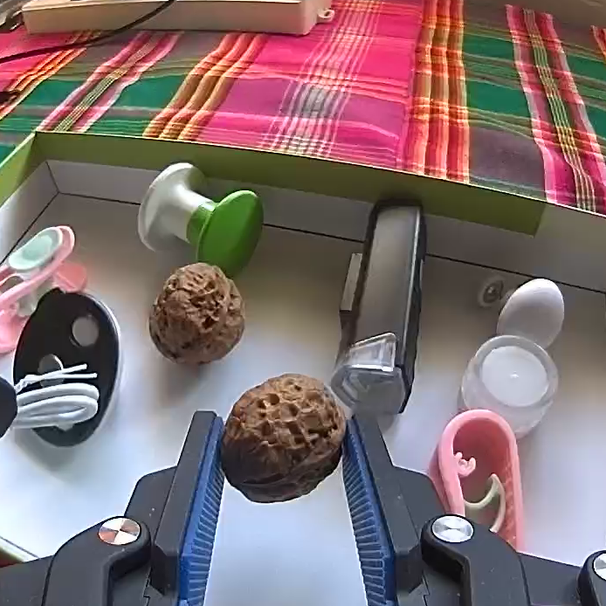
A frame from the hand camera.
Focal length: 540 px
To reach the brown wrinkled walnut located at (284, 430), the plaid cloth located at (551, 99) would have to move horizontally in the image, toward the left.
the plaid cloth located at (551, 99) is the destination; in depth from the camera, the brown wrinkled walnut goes farther
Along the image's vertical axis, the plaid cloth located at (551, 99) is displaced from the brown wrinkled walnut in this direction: up.
